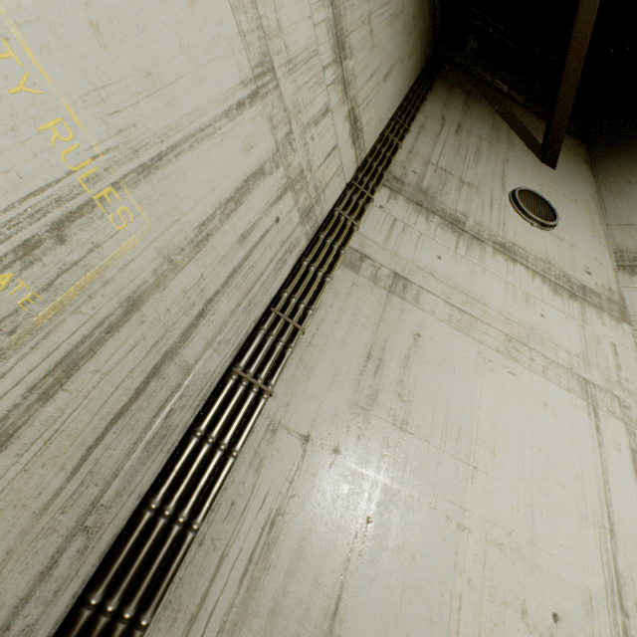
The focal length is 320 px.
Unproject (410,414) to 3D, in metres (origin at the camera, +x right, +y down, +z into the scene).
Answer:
(0.72, 0.75, 2.48)

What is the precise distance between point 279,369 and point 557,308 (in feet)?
11.6

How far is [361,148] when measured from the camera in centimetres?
393

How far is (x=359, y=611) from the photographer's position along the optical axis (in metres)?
1.78

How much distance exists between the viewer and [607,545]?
8.05 ft

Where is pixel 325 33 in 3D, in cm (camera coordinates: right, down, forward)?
(7, -255, 285)

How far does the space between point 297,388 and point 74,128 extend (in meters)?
1.82

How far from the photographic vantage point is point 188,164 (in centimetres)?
172

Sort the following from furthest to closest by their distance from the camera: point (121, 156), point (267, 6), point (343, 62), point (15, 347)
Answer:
point (343, 62), point (267, 6), point (121, 156), point (15, 347)

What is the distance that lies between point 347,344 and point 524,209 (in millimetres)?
3812

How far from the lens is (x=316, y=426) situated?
2211 mm

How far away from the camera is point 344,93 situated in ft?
10.9

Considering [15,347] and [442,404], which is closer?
[15,347]

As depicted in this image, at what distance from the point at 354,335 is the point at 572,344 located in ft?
8.75

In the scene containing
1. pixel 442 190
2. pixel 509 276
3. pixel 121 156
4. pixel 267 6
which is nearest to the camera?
pixel 121 156

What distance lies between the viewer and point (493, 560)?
213cm

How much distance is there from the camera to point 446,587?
197cm

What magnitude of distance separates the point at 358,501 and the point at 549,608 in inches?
57.4

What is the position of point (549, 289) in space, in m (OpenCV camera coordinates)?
(2.87, -0.36, 3.95)

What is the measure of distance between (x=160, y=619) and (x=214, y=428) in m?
0.88

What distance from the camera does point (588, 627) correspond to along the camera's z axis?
2.11 m

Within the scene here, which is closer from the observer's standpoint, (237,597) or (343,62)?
(237,597)

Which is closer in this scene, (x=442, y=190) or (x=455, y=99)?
(x=442, y=190)
